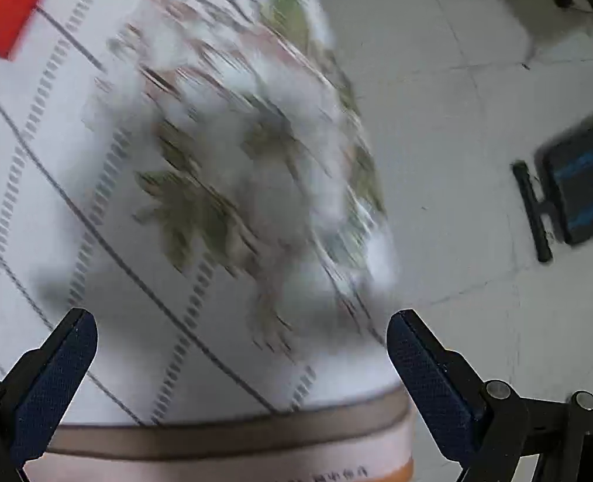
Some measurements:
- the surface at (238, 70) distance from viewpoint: 14 centimeters.
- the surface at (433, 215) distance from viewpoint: 89 centimeters.
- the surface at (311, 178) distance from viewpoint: 15 centimeters.
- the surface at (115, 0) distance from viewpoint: 14 centimeters.
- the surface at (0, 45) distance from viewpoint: 13 centimeters.
